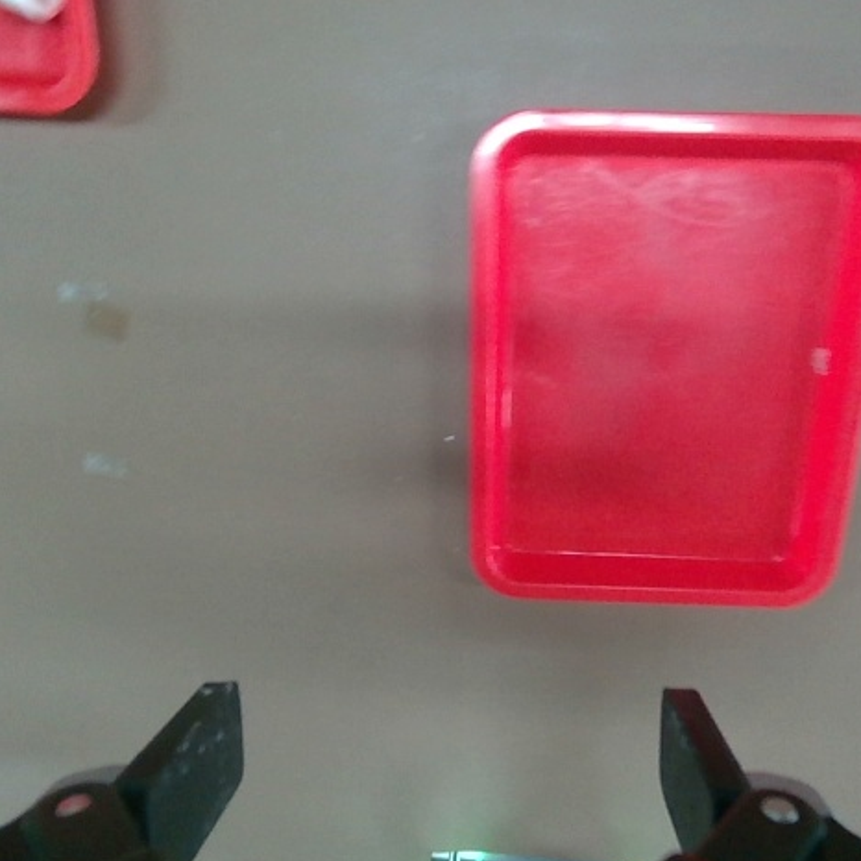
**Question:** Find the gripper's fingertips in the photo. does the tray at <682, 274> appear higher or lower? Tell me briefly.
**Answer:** In the photo, the tray at <682, 274> appears higher than the gripper's fingertips.

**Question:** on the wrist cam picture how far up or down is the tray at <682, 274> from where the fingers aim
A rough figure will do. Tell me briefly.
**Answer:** Target offset 135 mm up.

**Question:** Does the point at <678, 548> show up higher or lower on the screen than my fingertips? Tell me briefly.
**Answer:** In the photo, the point at <678, 548> appears higher than the fingertips.

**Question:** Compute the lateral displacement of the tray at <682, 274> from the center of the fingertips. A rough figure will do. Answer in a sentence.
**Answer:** It's 133 mm right.

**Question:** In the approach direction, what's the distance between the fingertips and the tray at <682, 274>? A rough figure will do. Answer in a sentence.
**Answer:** It's 331 mm.

